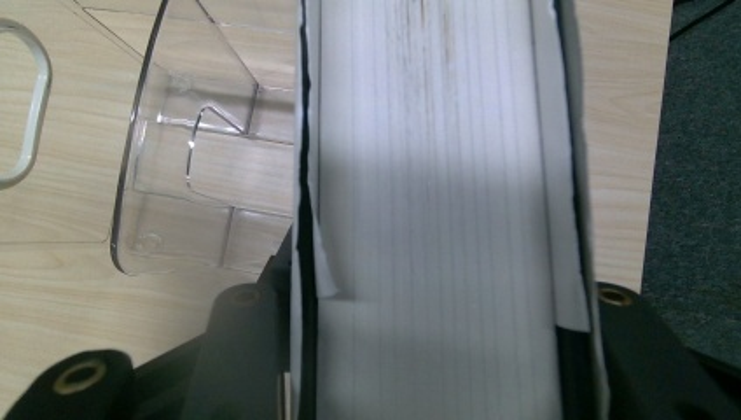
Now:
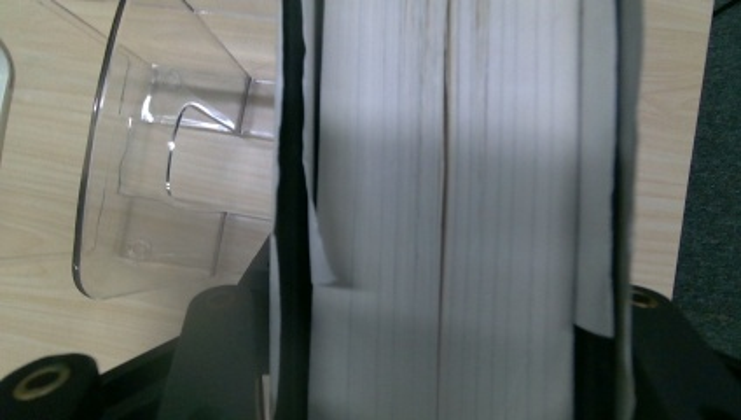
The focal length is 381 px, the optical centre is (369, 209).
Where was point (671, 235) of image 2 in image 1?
[640, 224]
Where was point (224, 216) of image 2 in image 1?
[232, 210]
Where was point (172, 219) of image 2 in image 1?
[182, 214]
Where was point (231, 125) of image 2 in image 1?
[240, 127]
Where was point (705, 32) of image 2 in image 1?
[663, 44]
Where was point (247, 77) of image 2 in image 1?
[255, 84]
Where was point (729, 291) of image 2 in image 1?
[706, 290]
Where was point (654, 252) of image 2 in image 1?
[624, 240]
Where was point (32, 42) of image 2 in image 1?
[51, 50]
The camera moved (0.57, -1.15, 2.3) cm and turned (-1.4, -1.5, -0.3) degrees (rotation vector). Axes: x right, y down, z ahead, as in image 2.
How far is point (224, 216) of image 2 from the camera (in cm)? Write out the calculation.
In image 1: (232, 210)
Lens distortion: small
Without the rotation = (232, 210) rotated by (1.4, 1.5, 0.3) degrees = (243, 200)
Parallax in x = 243 − 224 = 19 px
Pixels from centre = 243 − 369 = -126 px
Depth = (focal length × move right − pixels from centre × move ahead) / parallax = (381 × 0.57 − (-126) × 2.3) / 19 = (217.17 − (-289.8)) / 19 = 506.97 / 19 = 26.7 cm
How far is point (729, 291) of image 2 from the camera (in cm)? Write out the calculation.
In image 1: (706, 290)
Lens distortion: small
Without the rotation = (706, 290) rotated by (1.4, 1.5, 0.3) degrees = (722, 284)
Parallax in x = 722 − 729 = -7 px, too small to triangulate
Depth by eye ≈ 91.9 cm
